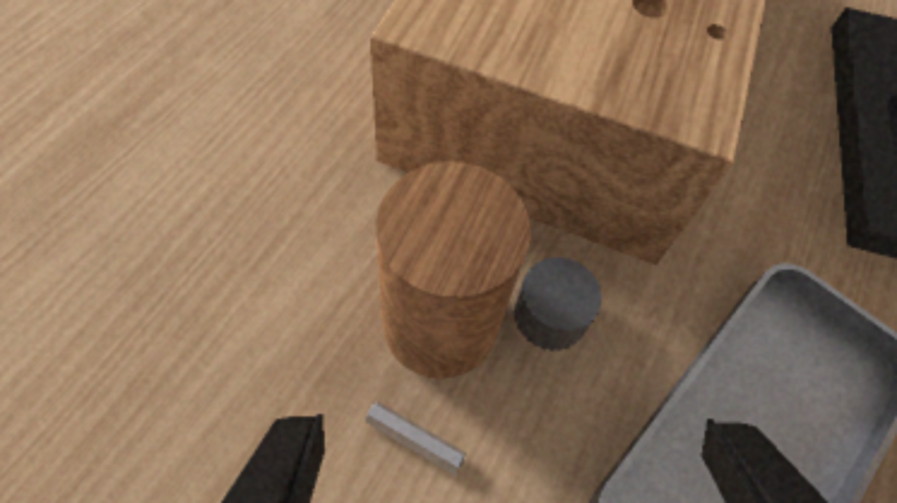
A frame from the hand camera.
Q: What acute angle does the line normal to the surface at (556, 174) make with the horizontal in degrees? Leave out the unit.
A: 0
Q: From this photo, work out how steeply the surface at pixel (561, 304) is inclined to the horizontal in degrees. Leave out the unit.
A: 0
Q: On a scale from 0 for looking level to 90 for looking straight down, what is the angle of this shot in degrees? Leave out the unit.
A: 62
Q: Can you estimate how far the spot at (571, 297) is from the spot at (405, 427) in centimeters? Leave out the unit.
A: 6
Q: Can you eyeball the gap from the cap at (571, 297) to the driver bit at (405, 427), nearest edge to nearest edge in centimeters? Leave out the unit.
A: 4
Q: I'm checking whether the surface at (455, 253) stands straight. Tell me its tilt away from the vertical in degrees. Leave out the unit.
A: 90
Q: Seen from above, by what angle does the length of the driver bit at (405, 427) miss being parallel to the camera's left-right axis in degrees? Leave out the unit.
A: 29
